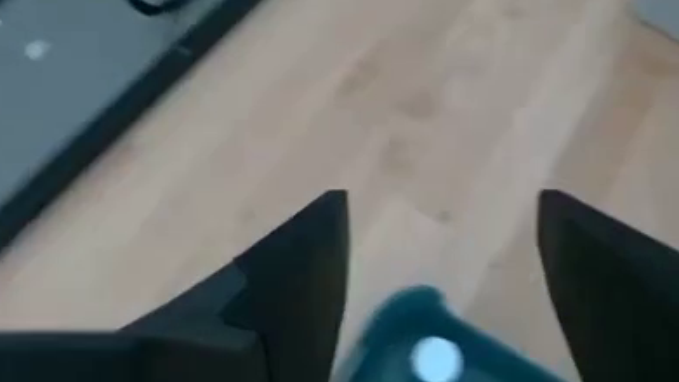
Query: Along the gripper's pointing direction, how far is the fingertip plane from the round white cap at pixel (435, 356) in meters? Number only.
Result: 0.165
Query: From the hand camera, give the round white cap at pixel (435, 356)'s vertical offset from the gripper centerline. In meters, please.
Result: 0.188 down
